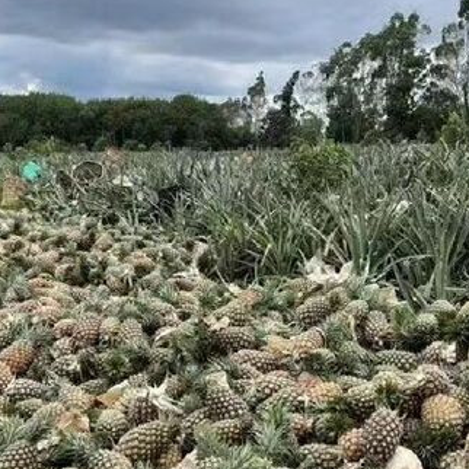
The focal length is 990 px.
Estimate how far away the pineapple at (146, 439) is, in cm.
298.0
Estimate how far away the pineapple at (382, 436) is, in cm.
272.9
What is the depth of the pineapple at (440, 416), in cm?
284.2
